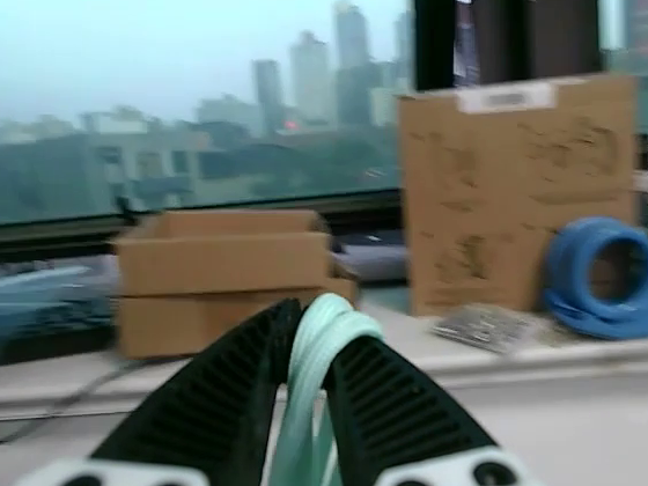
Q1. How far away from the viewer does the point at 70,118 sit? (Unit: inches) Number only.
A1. 25.8

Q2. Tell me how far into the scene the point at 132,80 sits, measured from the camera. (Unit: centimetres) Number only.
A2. 64.0

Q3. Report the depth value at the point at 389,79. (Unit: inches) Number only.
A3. 25.2

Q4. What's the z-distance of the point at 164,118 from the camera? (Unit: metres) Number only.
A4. 0.657

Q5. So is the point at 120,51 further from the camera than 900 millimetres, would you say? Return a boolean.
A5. False

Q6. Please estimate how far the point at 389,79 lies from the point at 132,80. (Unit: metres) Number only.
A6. 0.315

